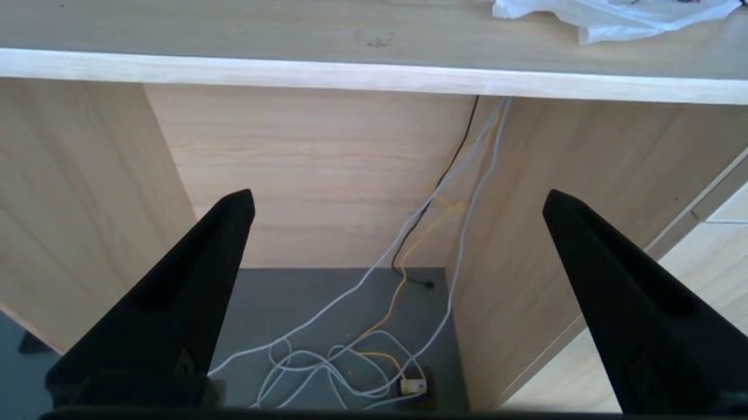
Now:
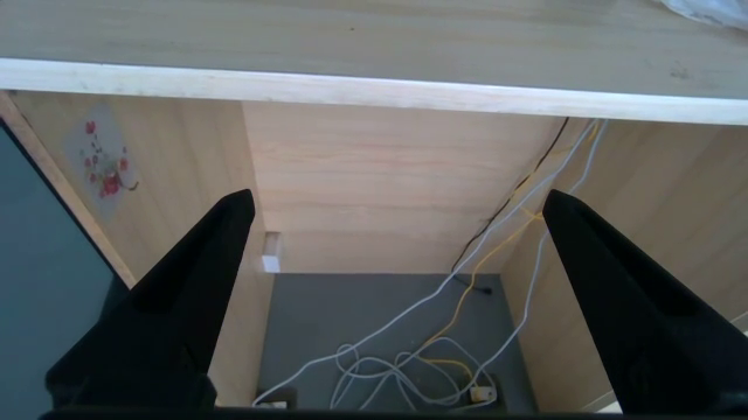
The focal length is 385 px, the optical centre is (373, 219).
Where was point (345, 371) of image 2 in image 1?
[276, 364]
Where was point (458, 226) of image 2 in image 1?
[390, 219]
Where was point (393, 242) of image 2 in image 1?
[328, 235]
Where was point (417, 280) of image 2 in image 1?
[358, 274]
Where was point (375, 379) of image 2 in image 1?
[306, 372]
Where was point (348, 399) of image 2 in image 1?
[276, 391]
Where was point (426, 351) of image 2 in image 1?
[359, 344]
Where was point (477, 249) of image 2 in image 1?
[413, 242]
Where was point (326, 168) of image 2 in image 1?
[245, 161]
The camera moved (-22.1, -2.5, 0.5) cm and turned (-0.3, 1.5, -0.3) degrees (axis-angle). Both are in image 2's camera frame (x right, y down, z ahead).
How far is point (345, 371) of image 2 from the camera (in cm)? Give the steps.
Same point in image 1: (276, 364)
Lens distortion: small
Without the rotation = (276, 364) rotated by (0.3, -1.5, 0.3) degrees = (265, 362)
Shift in x = 265 - 345 = -80 px
Pixels from centre = 265 - 373 = -108 px
Depth = (focal length × move right - pixels from centre × move ahead) / shift = (385 × (-22.1) - (-108) × 0.5) / (-80) = (-8508.5 - (-54)) / (-80) = -8454.5 / (-80) = 105.7 cm
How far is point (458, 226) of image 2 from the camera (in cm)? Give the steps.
Same point in image 1: (390, 219)
Lens distortion: small
Without the rotation = (390, 219) rotated by (0.3, -1.5, 0.3) degrees = (380, 217)
Shift in x = 380 - 458 = -78 px
Pixels from centre = 380 - 373 = 7 px
Depth = (focal length × move right - pixels from centre × move ahead) / shift = (385 × (-22.1) - 7 × 0.5) / (-78) = (-8508.5 - 3.5) / (-78) = -8512 / (-78) = 109.1 cm
